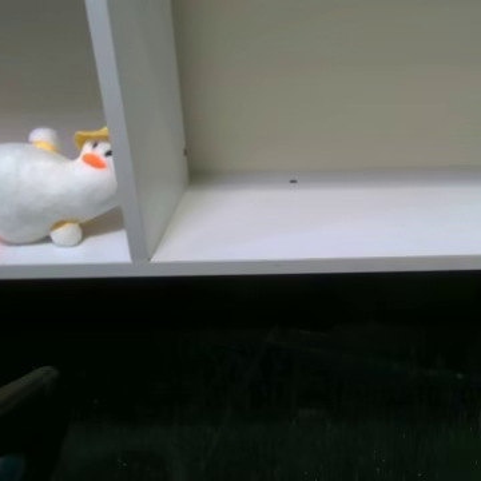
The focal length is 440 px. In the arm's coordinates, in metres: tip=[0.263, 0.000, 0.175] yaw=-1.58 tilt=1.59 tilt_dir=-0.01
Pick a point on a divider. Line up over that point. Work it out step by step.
Divider: at (139, 120)
Going straight down, the gripper lands: below the image
Offset right in the image ≈ -0.098 m
Offset up in the image ≈ 0.230 m
Image right, in the arm's axes = (cos(yaw), sin(yaw)) = (cos(-1.58), sin(-1.58)) = (-0.009, -1.000)
Image up, in the arm's axes = (-sin(yaw), cos(yaw)) = (1.000, -0.009)
Move = offset right × image right + offset up × image up = -0.098 × (-0.009, -1.000) + 0.230 × (1.000, -0.009) = (0.231, 0.096) m
Target = tip + move = (0.263, 0.000) + (0.231, 0.096) = (0.494, 0.096) m
Distance to move = √(0.231² + 0.096²) = 0.250 m
Lined up already (within 0.02 m)? 0.250 ≥ 0.02, so no
